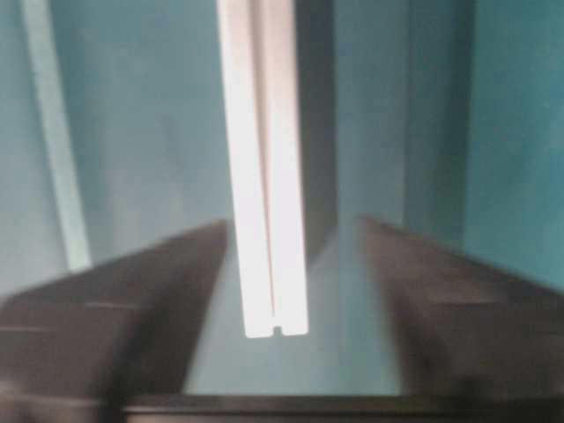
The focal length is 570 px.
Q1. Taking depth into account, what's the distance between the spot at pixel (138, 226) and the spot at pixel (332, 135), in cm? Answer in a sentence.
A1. The segment joining the spot at pixel (138, 226) and the spot at pixel (332, 135) has a length of 11.6 centimetres.

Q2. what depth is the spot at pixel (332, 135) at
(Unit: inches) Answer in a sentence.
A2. From the viewpoint of this photo, the spot at pixel (332, 135) is 11.9 inches away.

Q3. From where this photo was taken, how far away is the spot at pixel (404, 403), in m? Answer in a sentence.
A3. Along the camera's viewing axis, the spot at pixel (404, 403) is 0.078 metres out.

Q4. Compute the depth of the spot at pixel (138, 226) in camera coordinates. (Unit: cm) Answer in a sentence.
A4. From where the picture was taken, the spot at pixel (138, 226) is about 31.5 centimetres away.

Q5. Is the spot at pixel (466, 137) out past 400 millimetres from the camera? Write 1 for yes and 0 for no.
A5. 0

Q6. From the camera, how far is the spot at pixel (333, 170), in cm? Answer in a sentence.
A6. The range from the camera to the spot at pixel (333, 170) is 30.7 centimetres.

